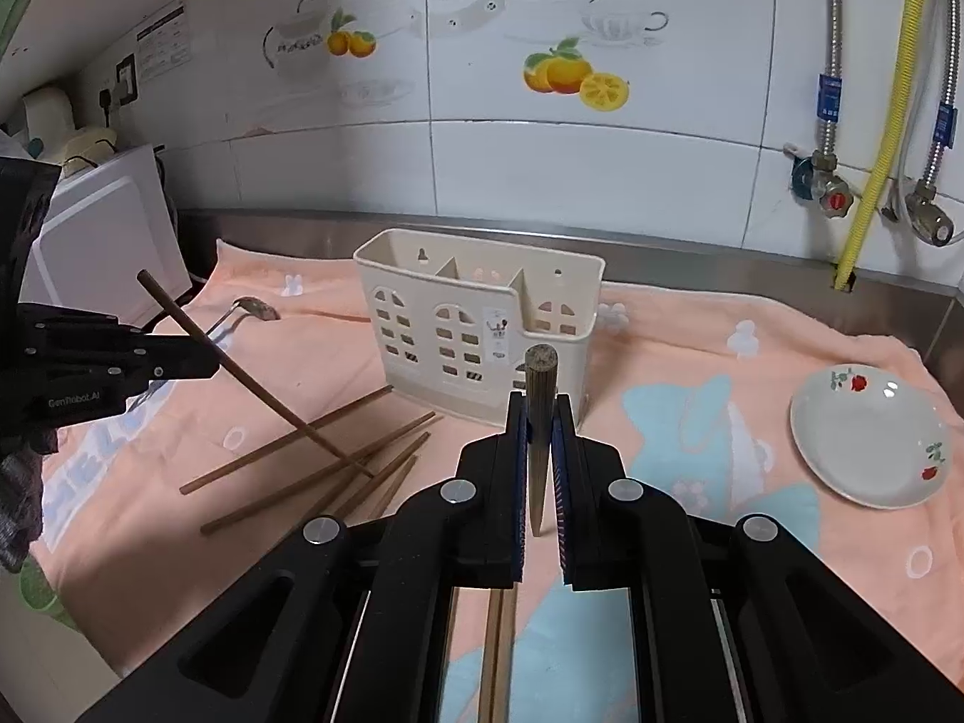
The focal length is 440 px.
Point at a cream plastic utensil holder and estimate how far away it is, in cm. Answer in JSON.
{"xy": [456, 309], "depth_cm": 31.5}
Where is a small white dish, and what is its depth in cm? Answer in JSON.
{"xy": [873, 437], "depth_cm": 31.6}
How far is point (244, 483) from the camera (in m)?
0.291
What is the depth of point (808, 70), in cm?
30.8
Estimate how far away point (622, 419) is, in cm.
37.9
